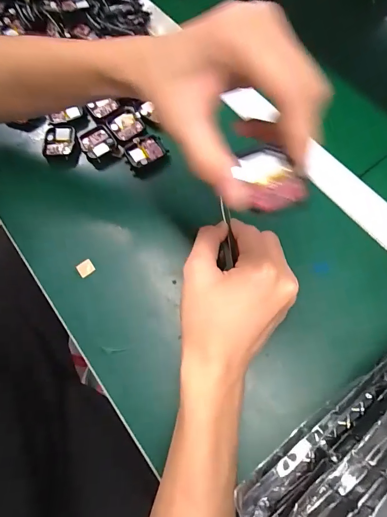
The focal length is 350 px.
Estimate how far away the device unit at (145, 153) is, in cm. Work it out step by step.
Opposite edges: (126, 158), (161, 141)
True size ≈ 4.5 cm
Apparent size = √((161 - 126)² + (158 - 141)²) = 39 px
Depth = focal length · true size / apparent size = 350 · 4.5 / 39 = 40.4 cm
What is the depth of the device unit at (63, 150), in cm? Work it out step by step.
Opposite edges: (61, 126), (61, 168)
True size ≈ 5.1 cm
Apparent size = 168 - 126 = 42 px
Depth = focal length · true size / apparent size = 350 · 5.1 / 42 = 42.5 cm
